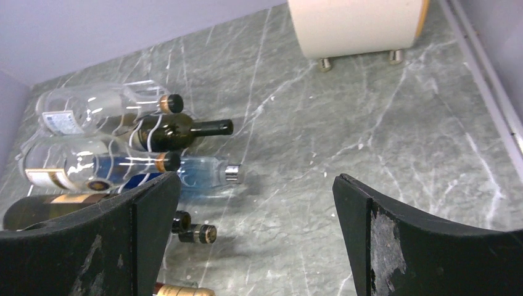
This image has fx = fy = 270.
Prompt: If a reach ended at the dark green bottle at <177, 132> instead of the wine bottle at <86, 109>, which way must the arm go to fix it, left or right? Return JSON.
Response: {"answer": "left"}

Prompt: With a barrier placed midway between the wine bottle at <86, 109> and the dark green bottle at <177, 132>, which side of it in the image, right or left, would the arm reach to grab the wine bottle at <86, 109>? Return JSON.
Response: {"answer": "left"}

